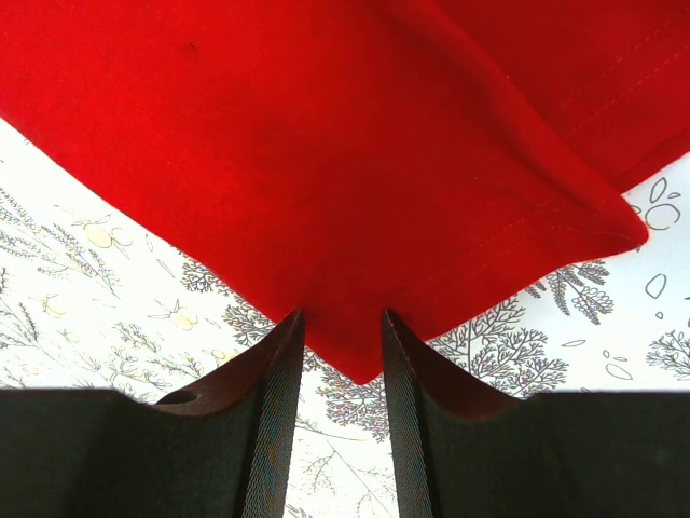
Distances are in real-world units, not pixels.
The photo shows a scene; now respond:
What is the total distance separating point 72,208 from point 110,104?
54 millimetres

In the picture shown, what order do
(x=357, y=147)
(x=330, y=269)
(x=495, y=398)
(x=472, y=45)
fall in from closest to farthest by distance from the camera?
(x=495, y=398)
(x=472, y=45)
(x=357, y=147)
(x=330, y=269)

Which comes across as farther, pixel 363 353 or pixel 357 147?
pixel 363 353

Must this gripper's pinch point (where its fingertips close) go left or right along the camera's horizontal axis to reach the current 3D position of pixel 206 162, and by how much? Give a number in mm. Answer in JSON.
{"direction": "left", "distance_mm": 41}

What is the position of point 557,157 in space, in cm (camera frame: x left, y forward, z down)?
(-5.3, 10.4, -2.6)

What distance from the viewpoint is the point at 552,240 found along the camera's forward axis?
0.119 m

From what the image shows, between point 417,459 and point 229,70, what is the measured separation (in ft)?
0.335

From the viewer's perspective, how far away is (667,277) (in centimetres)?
12.3

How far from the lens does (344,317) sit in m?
0.153

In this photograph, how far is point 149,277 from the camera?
17.1 cm

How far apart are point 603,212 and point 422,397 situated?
72 mm

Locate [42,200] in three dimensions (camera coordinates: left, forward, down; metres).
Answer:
(0.114, 0.158, -0.024)

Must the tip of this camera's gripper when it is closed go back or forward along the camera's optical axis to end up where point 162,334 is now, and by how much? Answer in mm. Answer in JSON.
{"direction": "forward", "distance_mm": 42}

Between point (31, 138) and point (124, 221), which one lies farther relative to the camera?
point (124, 221)

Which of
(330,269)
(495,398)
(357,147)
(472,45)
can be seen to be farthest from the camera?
(330,269)

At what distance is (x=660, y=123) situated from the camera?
97 mm

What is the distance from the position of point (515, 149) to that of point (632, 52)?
0.030 metres

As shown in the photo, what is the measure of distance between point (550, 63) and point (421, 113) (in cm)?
3.1

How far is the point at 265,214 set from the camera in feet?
0.444

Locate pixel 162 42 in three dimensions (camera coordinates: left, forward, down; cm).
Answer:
(4.8, 11.0, -5.8)

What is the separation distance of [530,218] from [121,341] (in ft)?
0.612

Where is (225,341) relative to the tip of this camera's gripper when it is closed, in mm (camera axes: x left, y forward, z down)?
(51, 35, 15)

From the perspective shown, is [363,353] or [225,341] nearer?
[363,353]

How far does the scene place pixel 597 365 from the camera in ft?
0.486

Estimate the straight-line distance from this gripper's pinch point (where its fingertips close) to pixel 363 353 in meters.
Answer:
0.021

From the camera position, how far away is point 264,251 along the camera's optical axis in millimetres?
144

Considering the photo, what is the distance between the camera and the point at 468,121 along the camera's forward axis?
0.107 meters
